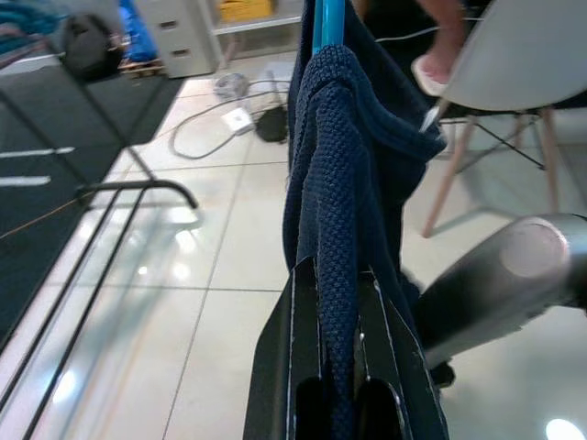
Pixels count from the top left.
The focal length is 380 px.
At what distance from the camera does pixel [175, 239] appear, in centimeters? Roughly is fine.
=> 122 centimeters.
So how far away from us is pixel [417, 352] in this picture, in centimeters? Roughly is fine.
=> 7 centimeters.
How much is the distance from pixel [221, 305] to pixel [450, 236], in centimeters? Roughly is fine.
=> 68 centimeters.
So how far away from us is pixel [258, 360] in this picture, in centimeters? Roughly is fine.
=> 7 centimeters.
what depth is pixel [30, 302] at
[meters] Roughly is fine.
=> 1.11 meters.
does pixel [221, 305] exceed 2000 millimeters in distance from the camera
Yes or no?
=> No.
